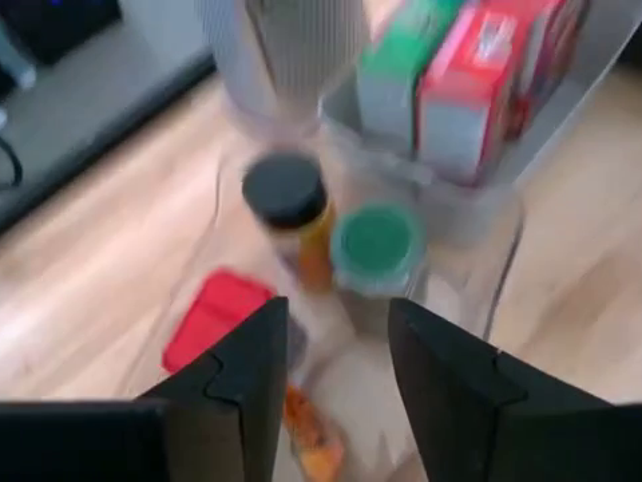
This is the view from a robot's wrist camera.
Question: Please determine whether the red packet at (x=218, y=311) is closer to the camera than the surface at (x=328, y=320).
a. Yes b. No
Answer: a. Yes

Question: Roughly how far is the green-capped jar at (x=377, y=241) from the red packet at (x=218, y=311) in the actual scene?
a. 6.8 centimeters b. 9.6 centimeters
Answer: b. 9.6 centimeters

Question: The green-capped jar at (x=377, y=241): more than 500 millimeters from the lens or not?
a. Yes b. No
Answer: b. No

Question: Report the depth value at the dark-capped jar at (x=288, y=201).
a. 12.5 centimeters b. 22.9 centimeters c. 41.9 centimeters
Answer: b. 22.9 centimeters

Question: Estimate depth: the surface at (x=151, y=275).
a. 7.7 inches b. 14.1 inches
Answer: b. 14.1 inches

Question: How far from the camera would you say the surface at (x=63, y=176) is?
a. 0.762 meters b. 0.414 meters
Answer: b. 0.414 meters

